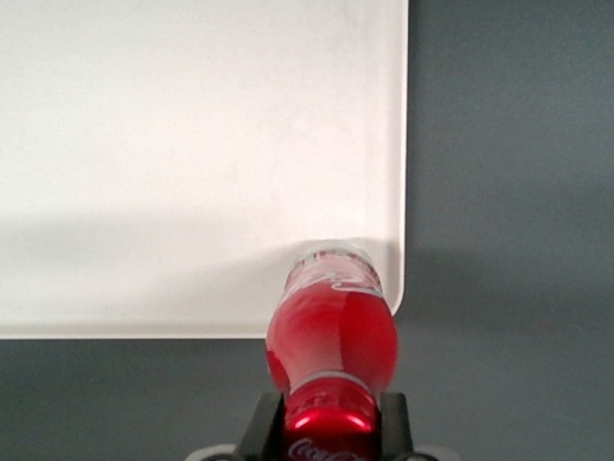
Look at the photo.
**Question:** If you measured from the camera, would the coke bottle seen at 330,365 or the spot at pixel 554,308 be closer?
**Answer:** coke bottle seen at 330,365

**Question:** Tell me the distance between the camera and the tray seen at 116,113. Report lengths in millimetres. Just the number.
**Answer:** 329

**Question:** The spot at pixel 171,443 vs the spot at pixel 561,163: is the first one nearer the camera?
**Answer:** no

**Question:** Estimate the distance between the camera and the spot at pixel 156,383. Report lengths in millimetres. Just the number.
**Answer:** 364

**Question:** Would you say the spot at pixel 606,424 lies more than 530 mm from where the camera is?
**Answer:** no

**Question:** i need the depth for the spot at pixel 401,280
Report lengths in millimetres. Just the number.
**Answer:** 335

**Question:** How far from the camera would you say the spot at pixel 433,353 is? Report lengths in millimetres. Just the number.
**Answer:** 348

